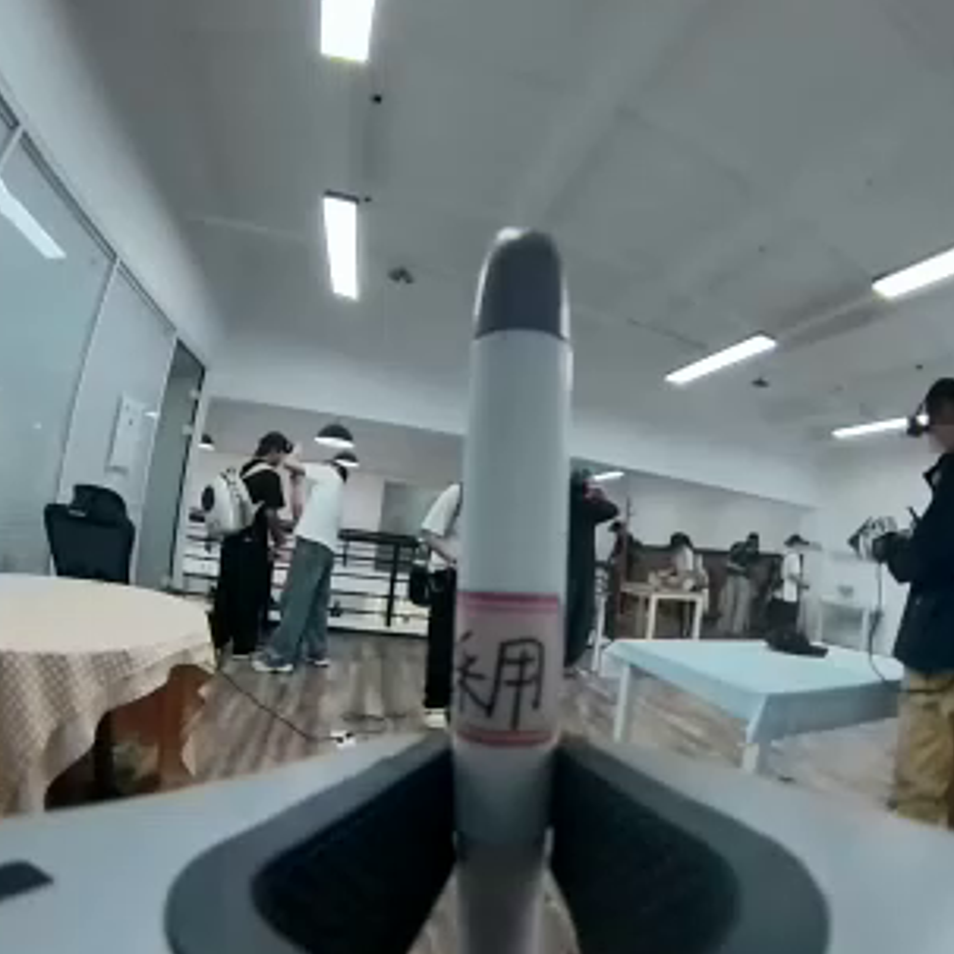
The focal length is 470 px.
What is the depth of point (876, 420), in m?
5.239
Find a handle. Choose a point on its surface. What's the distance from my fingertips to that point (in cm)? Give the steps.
Where the fingertips would meet: pixel (484, 725), depth: about 10.7 cm
Handle: pixel (514, 477), depth: about 9.8 cm
Forward = object depth - fingertip depth = 9.8 - 10.7 = -0.9 cm
Right of the fingertips: about 0.7 cm
Down from the fingertips: about -5.8 cm
Straight-line distance = sqrt(forward^2 + right^2 + down^2) = sqrt((-0.9)^2 + 0.7^2 + (-5.8)^2) = 5.9 cm
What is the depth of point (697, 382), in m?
5.781
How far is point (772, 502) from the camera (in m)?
6.054
